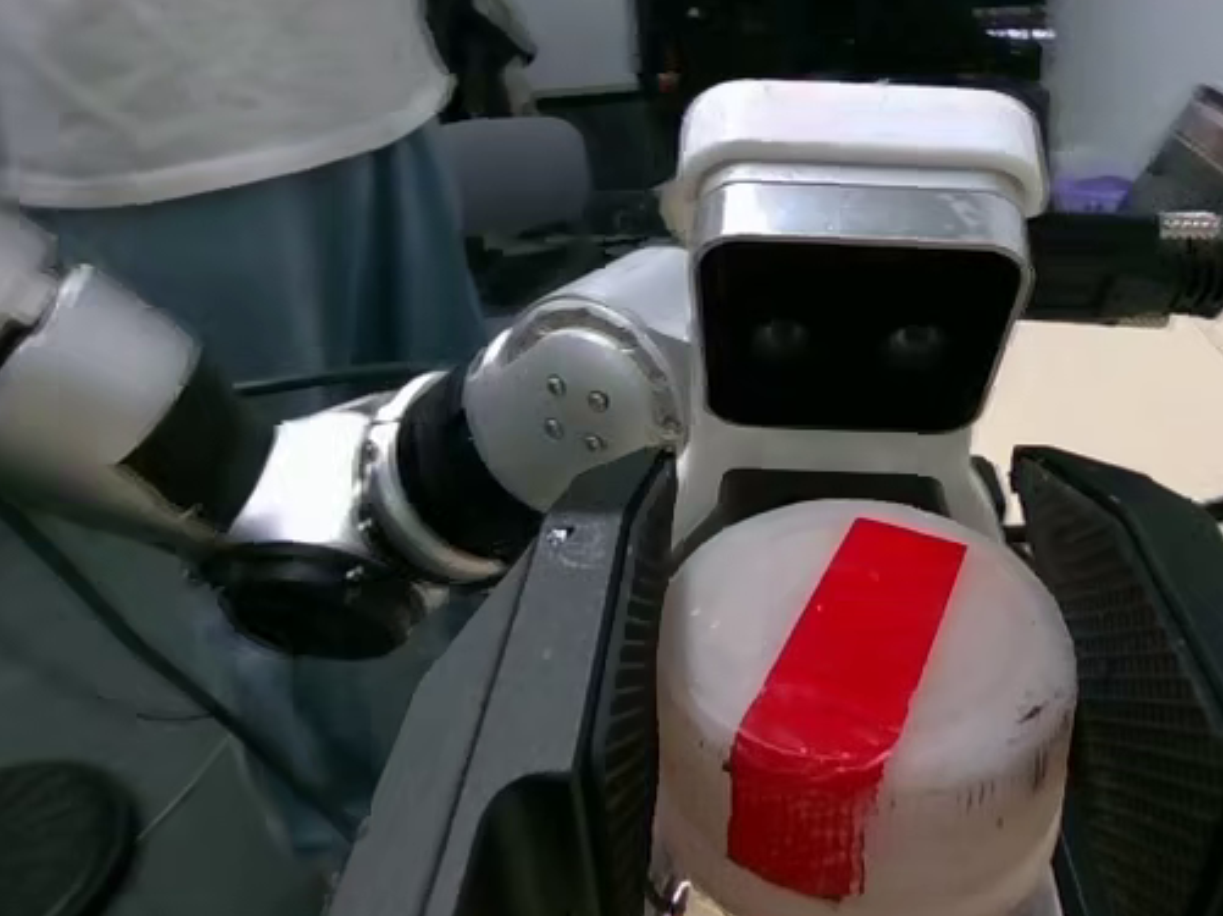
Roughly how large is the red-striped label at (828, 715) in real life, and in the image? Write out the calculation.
True size: about 3.3 cm
Opposite edges: (776, 885), (888, 523)
Apparent size = sqrt((888 - 776)^2 + (885 - 523)^2) = 379 px
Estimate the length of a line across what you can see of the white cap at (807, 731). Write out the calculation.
True size: about 3.3 cm
Opposite edges: (659, 730), (1066, 735)
Apparent size = sqrt((1066 - 659)^2 + (735 - 730)^2) = 407 px
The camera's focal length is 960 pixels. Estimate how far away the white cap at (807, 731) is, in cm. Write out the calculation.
Depth = focal length * true size / apparent size = 960 * 3.3 / 407 = 7.8 cm
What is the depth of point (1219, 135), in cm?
101.8
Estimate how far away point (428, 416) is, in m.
0.273
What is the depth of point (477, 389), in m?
0.254
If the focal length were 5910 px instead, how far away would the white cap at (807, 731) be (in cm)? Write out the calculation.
Depth = focal length * true size / apparent size = 5910 * 3.3 / 407 = 47.9 cm
